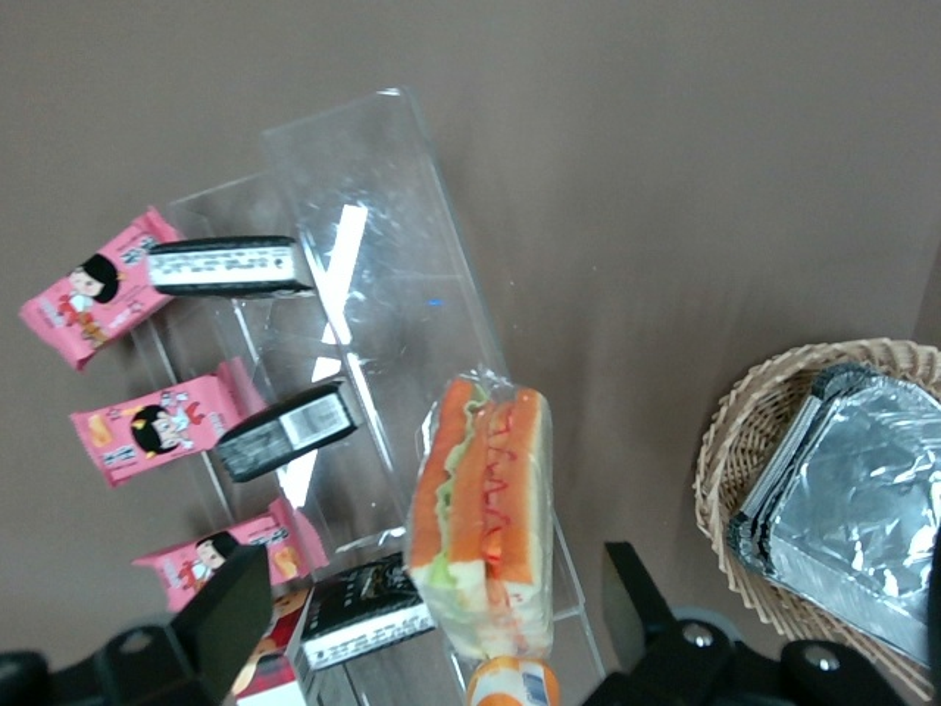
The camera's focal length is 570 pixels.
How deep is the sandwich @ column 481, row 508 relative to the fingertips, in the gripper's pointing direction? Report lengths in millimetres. 54 millimetres.
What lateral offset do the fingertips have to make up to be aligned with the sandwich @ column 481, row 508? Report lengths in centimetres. Right: 1.1 centimetres.
